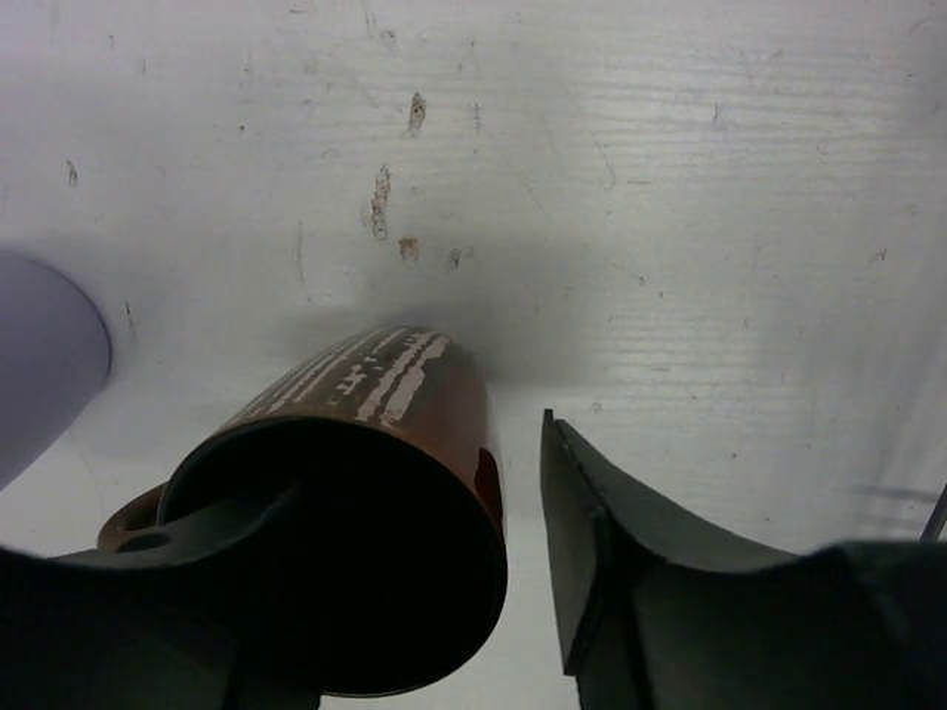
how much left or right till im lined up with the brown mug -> Around 1cm left.
